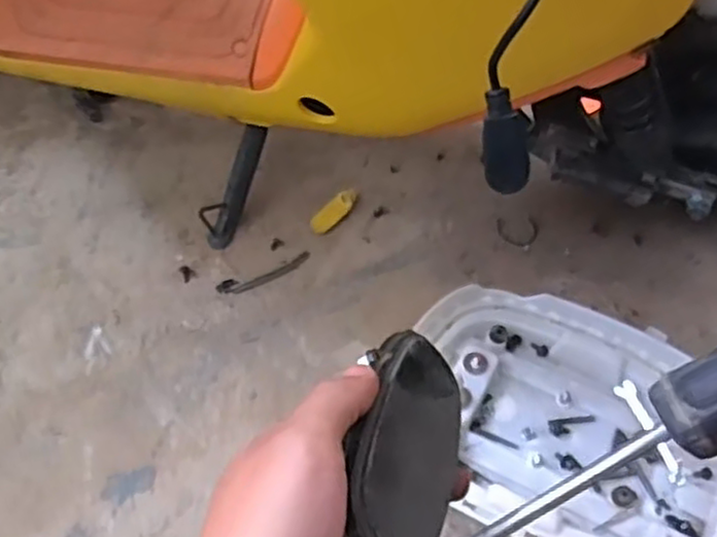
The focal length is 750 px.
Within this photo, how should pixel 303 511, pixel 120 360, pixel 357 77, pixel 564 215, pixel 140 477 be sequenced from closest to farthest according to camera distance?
pixel 303 511 → pixel 357 77 → pixel 140 477 → pixel 120 360 → pixel 564 215

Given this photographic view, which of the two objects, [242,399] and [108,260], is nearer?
[242,399]

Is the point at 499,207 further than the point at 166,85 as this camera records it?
Yes

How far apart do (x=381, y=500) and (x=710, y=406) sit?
0.108 m

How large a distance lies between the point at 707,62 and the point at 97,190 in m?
0.726

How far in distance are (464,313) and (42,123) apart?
0.643 metres

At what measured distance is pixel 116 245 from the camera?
926 mm

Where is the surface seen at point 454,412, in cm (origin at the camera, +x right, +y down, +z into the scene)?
(4.2, 6.3, 32.9)

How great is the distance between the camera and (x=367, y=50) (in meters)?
0.619

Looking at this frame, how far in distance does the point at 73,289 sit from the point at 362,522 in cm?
72.7

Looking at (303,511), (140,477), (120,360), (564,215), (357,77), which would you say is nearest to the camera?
(303,511)

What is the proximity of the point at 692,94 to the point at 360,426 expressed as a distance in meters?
0.579

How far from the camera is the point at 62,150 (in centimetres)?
101.4

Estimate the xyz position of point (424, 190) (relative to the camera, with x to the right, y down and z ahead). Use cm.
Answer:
(8.6, -10.0, 96.5)

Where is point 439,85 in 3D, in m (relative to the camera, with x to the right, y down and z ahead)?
(0.068, -0.155, 0.632)

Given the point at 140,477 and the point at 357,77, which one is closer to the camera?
the point at 357,77

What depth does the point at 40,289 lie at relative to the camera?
88.4 cm

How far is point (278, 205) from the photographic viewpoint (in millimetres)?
954

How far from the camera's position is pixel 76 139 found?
102.4cm

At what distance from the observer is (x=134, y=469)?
76.1cm

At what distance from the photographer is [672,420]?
21.3 cm

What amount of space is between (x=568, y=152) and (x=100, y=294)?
0.551 m

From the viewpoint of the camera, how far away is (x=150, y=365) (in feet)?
2.724
